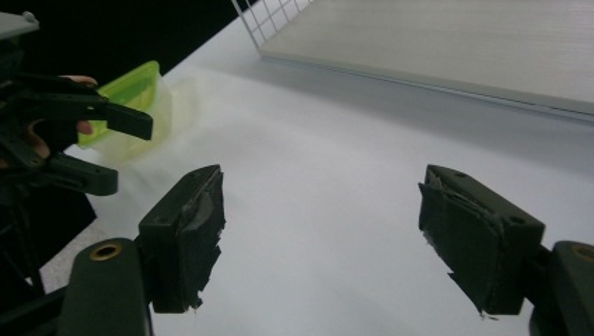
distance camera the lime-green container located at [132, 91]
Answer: From the lens, the lime-green container located at [132, 91] is about 445 mm away.
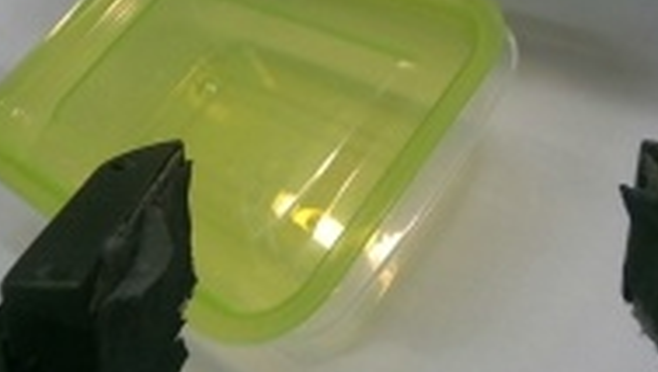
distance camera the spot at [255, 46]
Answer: From the lens, the spot at [255, 46] is about 259 mm away.
